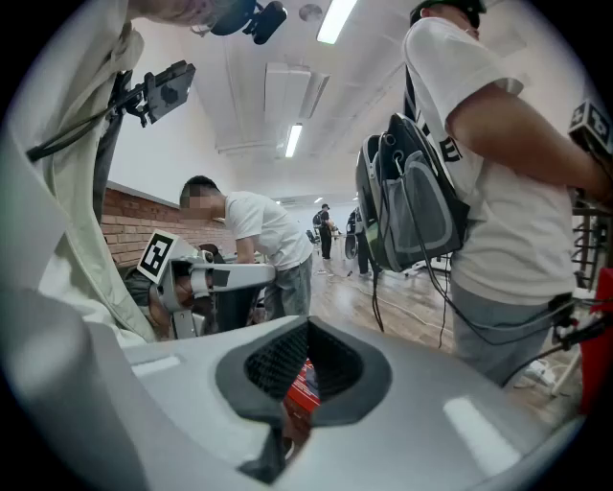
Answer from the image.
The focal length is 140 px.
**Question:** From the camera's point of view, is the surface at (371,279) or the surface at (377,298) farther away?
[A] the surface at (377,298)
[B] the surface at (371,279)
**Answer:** B

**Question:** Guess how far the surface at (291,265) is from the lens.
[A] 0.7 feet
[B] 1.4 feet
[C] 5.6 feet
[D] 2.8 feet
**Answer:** D

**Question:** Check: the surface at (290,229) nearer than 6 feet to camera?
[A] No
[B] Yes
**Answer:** B

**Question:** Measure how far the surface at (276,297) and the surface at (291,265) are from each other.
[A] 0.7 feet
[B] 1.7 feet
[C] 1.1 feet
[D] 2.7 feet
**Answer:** C

